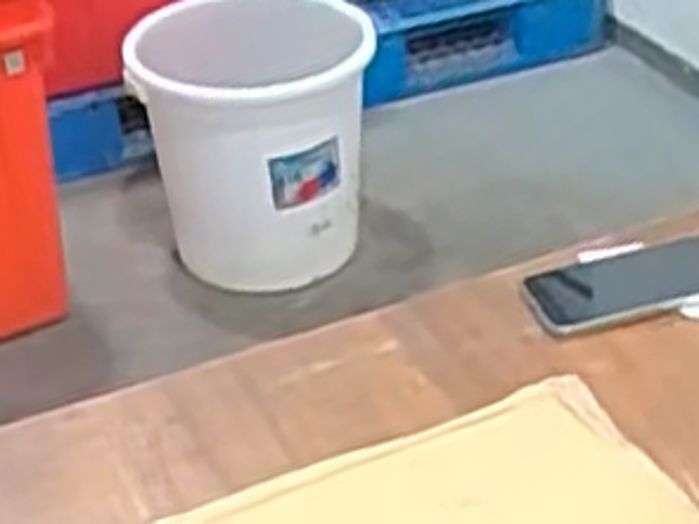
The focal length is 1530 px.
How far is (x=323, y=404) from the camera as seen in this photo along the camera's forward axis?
42.00 inches

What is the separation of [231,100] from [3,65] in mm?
367

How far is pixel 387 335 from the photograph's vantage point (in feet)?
3.762

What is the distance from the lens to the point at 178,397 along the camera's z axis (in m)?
1.066

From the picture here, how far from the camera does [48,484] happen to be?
993 mm

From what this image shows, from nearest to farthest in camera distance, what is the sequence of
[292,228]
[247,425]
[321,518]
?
[321,518] < [247,425] < [292,228]

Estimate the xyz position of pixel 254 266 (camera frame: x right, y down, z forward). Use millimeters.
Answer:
(-174, 9, 2817)

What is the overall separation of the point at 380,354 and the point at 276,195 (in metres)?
1.627

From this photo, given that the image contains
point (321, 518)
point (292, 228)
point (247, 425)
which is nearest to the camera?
point (321, 518)

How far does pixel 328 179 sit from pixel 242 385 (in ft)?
5.510

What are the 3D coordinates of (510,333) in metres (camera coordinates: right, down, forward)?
(0.125, 0.055, 1.178)

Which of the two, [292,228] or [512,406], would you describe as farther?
[292,228]

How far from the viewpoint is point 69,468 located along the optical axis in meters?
1.006

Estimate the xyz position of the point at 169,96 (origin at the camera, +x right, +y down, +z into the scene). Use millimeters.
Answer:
(-300, -277, 2560)

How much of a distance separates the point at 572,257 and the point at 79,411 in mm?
456

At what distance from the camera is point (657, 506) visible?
0.979 meters

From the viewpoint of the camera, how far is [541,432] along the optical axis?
104.1cm

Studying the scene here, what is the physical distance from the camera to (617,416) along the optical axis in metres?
1.111

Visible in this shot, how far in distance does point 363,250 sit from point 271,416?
1.809m

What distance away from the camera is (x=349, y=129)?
2.684 m

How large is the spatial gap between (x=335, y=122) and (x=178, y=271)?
0.403 metres

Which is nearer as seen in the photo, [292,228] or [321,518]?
[321,518]
